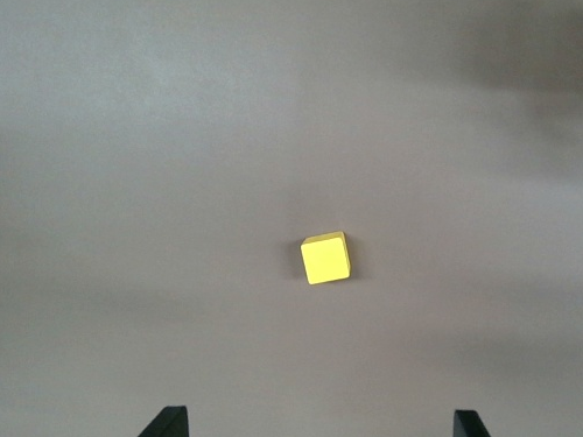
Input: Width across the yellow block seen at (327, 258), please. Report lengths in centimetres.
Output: 5.4
